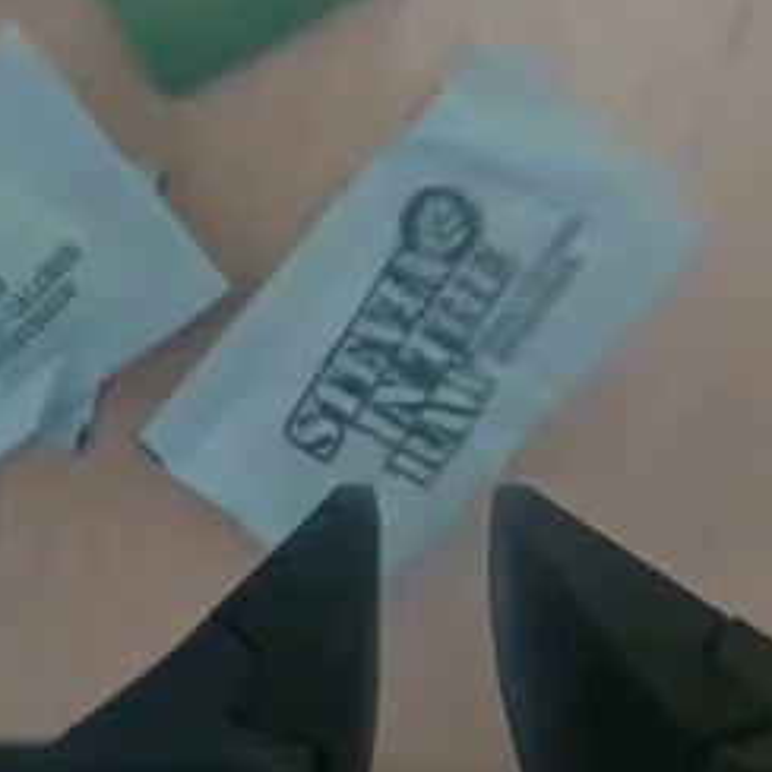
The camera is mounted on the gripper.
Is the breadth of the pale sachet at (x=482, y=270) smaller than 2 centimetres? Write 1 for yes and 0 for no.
0
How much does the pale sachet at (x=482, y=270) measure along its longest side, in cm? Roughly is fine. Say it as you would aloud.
six centimetres
